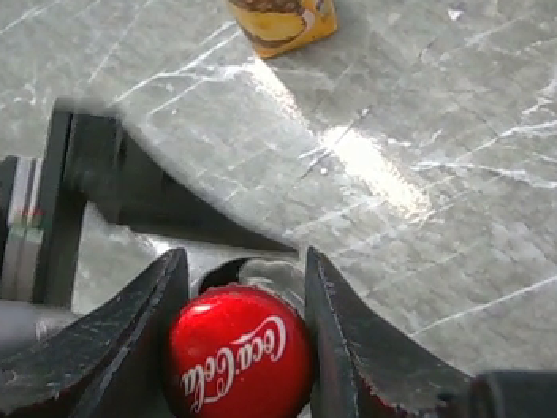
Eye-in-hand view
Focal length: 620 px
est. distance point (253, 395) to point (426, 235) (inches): 14.6
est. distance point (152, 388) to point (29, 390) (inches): 1.4
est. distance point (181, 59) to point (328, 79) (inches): 5.3
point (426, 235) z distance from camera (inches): 18.1
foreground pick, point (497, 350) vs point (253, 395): point (253, 395)
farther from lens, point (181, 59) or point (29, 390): point (181, 59)
